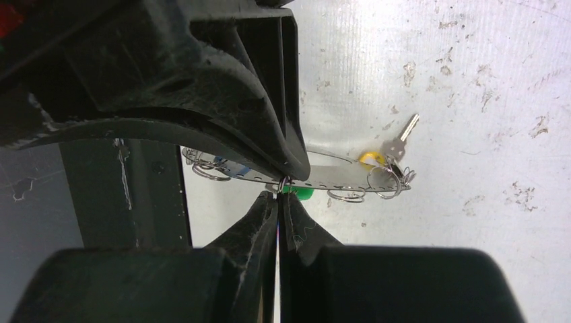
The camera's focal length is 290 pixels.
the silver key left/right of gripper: right
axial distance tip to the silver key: 11 centimetres
